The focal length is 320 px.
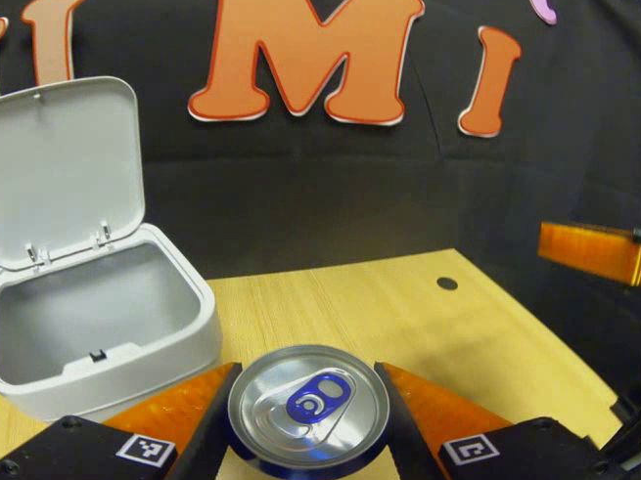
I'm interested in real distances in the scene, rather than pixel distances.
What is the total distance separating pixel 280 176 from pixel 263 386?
46.5 centimetres

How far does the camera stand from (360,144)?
532 mm

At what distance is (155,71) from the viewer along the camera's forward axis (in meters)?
0.34

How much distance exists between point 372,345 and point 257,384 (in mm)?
458

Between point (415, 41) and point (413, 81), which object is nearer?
point (415, 41)

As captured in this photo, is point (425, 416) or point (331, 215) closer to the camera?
point (425, 416)

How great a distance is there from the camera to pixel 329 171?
553 mm

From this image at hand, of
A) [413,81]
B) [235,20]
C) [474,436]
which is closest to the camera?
[474,436]

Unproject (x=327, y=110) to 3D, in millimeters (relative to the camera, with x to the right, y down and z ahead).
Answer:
(13, -236, 467)

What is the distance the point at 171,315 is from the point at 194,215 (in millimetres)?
209

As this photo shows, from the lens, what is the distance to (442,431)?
3.07 inches

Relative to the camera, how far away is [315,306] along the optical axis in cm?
60.8

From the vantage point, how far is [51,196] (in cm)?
23.0

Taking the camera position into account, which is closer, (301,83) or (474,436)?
(474,436)

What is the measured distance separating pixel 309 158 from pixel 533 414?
25.58 inches

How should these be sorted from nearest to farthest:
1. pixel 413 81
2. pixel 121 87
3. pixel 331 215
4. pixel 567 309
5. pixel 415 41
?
pixel 121 87 → pixel 415 41 → pixel 413 81 → pixel 331 215 → pixel 567 309

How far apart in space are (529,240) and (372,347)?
0.72 metres

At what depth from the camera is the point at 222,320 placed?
0.55 metres

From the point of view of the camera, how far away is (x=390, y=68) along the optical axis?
0.44 meters

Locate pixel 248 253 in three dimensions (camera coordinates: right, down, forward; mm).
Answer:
(-147, 32, 624)

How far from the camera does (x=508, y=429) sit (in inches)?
2.54

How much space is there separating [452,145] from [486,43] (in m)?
0.27

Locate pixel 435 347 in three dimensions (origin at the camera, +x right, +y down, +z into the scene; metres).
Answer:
(0.215, 0.224, 0.522)
